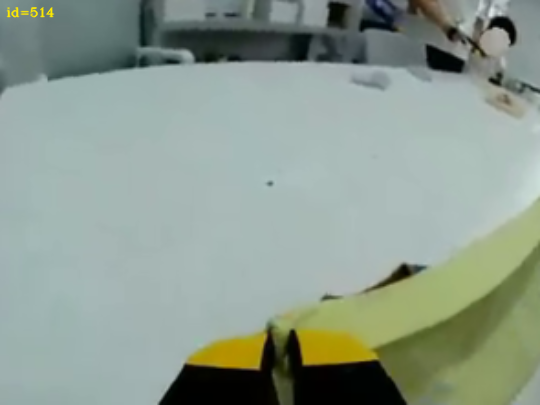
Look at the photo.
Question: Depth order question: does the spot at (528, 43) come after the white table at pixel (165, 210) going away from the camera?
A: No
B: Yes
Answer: B

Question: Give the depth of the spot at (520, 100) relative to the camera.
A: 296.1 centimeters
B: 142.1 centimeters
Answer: B

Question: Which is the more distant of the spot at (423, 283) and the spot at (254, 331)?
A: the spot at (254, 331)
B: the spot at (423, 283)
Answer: A

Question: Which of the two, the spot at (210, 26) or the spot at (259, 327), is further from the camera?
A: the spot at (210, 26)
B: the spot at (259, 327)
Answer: A

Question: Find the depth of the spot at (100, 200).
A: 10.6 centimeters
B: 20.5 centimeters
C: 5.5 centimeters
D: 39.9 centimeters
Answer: D

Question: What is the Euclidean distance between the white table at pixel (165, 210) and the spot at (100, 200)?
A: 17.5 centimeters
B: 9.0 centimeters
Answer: B

